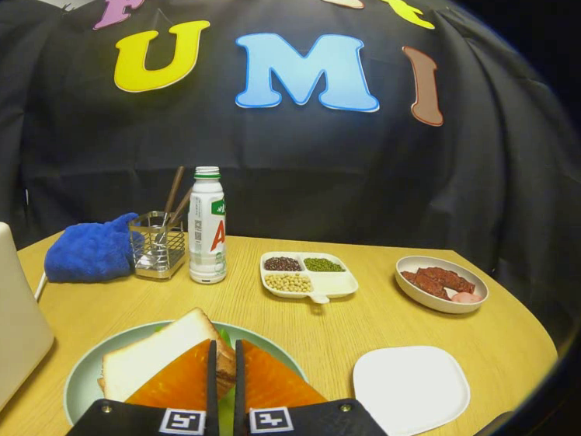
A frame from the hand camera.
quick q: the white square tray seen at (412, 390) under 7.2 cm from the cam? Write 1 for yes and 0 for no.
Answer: 0
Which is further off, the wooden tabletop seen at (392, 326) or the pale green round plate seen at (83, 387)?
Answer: the wooden tabletop
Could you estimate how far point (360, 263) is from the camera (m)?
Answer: 0.530 m
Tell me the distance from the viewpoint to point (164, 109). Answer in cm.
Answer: 55.4 cm
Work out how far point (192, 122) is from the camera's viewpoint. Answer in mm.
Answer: 568 mm
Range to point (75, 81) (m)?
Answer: 0.492 m
